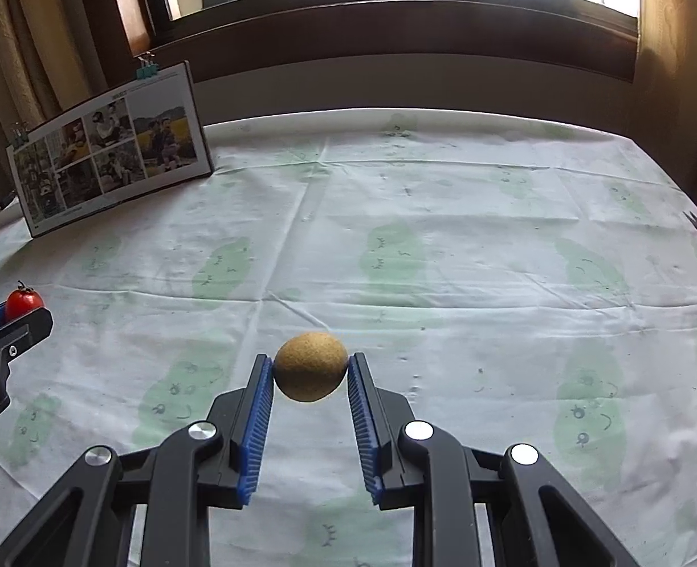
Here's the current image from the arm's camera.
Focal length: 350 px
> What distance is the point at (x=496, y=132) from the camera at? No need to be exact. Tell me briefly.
I'd say 15 inches.
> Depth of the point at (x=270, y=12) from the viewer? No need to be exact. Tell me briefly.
That's 24 inches.
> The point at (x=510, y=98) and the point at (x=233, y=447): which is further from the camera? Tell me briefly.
Probably the point at (x=510, y=98).
